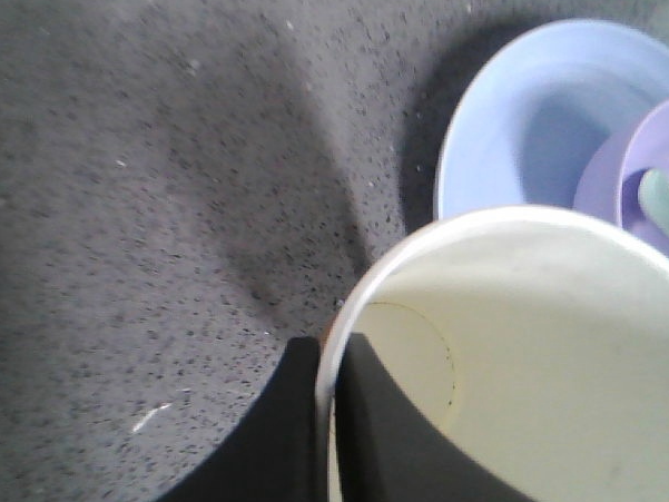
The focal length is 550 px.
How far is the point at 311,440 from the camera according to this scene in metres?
0.082

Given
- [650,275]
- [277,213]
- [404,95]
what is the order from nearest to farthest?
[650,275]
[277,213]
[404,95]

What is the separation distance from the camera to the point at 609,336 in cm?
14.1

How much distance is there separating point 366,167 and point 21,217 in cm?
15.4

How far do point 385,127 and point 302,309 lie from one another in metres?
0.101

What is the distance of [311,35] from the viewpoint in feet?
0.882

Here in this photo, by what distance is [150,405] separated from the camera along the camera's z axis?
0.762 feet

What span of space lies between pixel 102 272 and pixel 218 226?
5.2 cm

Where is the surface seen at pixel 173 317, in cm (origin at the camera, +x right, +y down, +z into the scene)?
(-7.0, 2.9, 23.8)

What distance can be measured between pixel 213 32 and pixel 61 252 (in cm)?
12.0

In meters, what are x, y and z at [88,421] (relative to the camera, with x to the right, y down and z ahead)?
(-0.100, 0.069, 0.224)

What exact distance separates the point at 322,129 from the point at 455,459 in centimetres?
21.3

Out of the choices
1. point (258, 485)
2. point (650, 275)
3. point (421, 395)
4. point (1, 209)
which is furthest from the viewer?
point (1, 209)

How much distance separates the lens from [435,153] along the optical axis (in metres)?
0.285

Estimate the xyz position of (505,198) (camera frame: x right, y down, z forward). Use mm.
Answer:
(89, -27, 287)

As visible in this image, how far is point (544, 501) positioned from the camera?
149mm

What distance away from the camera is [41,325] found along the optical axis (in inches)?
8.71

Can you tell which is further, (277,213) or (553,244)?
(277,213)

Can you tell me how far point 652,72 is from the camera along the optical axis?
0.315 m

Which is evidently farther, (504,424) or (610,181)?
(610,181)

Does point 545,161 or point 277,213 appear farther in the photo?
point 545,161

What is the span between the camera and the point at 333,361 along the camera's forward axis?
99 mm

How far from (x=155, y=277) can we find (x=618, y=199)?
21.0cm
